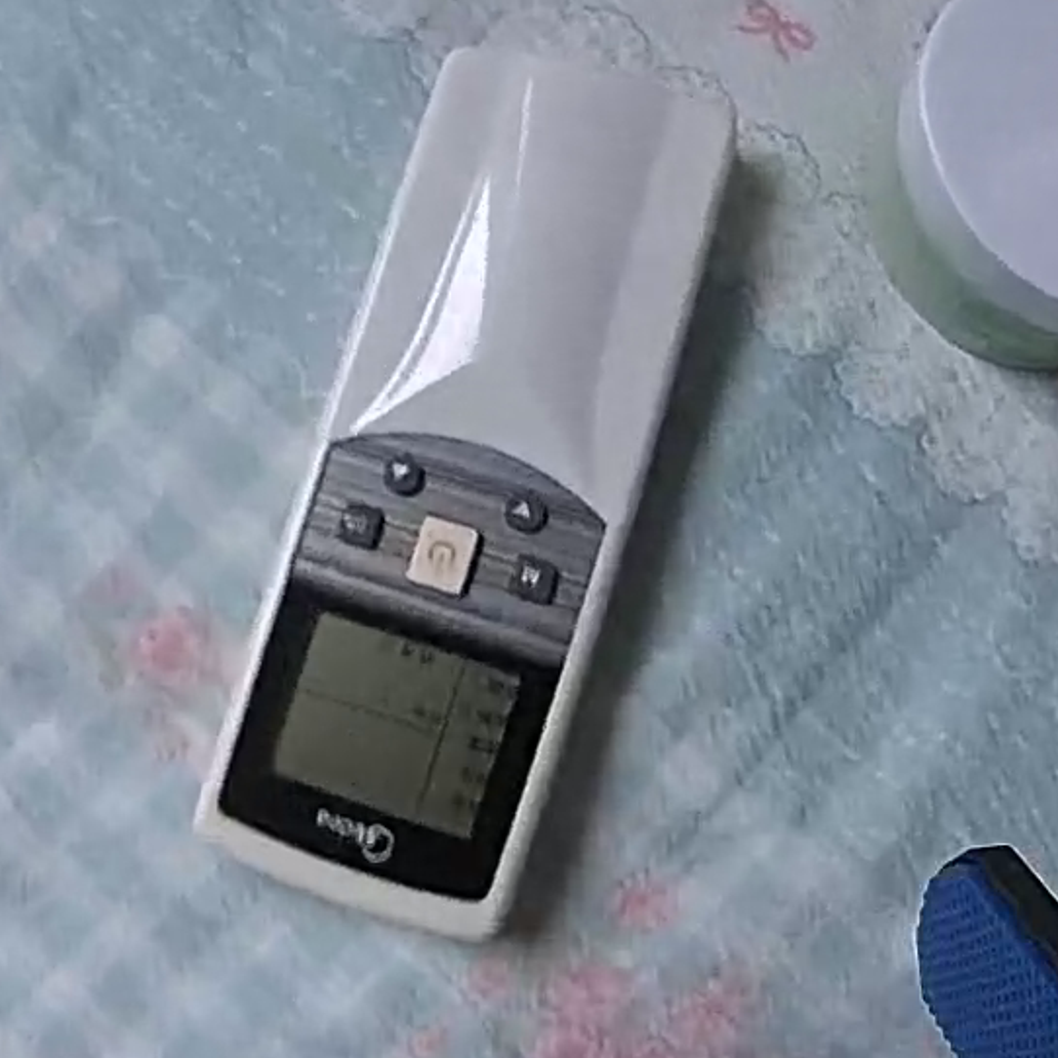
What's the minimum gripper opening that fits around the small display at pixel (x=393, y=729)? 0.036m
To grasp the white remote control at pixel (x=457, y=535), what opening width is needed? 0.055m
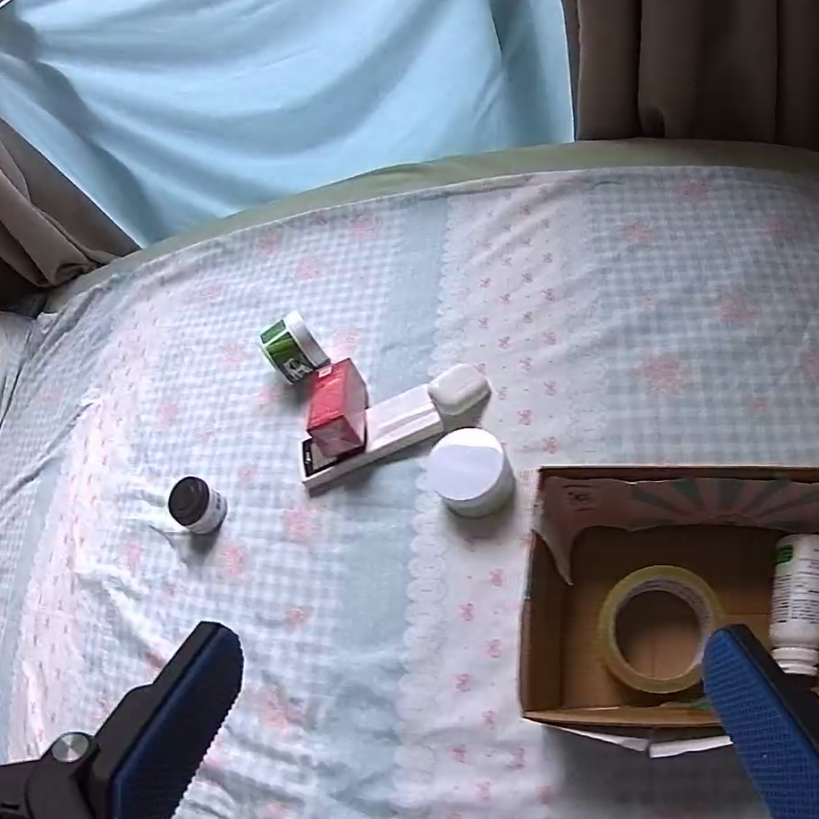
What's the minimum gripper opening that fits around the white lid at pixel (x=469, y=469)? 0.079m
